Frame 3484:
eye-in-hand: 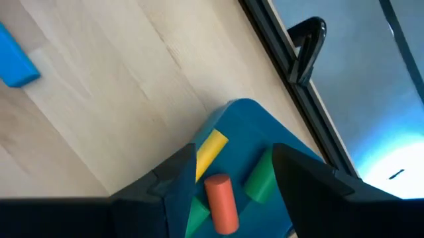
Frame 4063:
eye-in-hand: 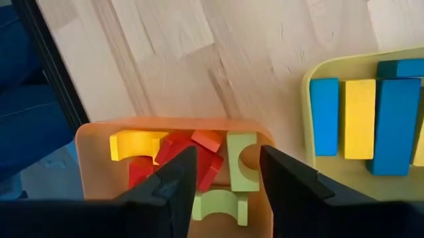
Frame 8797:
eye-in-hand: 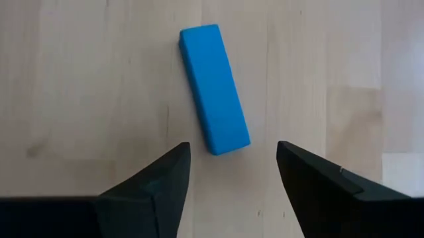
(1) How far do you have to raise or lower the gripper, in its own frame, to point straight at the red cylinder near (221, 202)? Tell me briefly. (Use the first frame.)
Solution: Just 11.3 cm down.
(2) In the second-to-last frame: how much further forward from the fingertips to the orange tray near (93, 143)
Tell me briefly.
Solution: The orange tray near (93, 143) is 9.9 cm ahead.
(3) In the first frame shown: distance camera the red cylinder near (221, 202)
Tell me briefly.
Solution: 23.3 cm, roughly.
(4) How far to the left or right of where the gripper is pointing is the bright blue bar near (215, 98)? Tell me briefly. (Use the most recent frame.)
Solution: Best guess: 0.8 cm to the left.
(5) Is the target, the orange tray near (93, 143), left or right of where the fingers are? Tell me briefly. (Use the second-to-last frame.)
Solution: Easy: left.
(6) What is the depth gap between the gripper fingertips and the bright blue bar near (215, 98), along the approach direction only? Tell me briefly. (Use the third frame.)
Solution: 2.5 cm.
